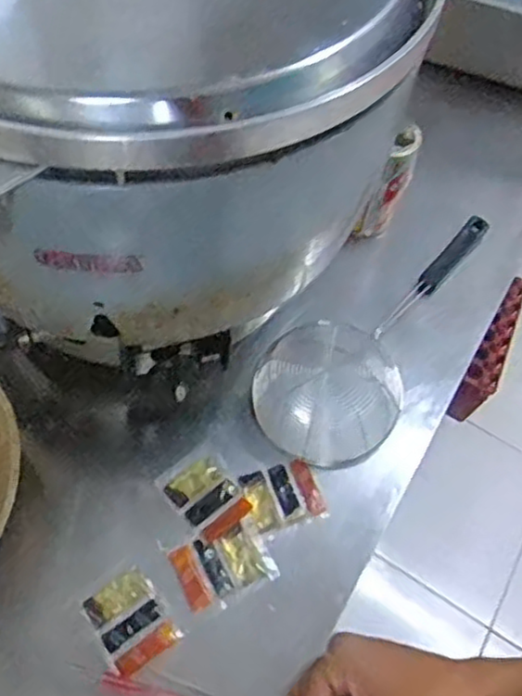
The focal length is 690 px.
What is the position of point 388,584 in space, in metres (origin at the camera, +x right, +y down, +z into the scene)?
(0.291, 0.542, 1.692)

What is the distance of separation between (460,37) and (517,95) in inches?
5.08

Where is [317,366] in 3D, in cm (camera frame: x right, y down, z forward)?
(5.6, 1.7, 70.3)

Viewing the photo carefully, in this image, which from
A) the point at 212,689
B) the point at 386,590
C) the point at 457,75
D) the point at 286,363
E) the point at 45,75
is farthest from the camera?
the point at 386,590

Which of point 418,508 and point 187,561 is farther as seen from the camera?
point 418,508

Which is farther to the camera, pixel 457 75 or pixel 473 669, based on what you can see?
pixel 457 75

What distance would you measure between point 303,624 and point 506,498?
133.1cm

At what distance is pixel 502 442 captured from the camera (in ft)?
5.972

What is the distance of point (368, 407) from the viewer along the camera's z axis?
714 mm

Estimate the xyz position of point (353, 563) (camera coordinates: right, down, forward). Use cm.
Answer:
(8.6, 20.0, 68.2)

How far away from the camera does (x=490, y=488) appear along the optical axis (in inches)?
72.49

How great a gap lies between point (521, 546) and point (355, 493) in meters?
1.316

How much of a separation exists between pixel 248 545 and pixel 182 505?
0.244 ft

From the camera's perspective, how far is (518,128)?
1161 millimetres

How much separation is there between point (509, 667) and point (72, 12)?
80.5cm

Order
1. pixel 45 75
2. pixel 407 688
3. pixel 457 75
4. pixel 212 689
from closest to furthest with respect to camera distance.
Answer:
1. pixel 407 688
2. pixel 212 689
3. pixel 45 75
4. pixel 457 75

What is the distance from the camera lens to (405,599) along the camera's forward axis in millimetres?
1690

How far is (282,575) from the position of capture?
0.668m

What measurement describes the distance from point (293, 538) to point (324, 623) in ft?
0.250

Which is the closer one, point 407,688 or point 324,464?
point 407,688

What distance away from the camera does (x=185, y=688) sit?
2.005 ft

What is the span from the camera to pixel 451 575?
1850 mm

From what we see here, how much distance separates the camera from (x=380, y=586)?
5.494ft
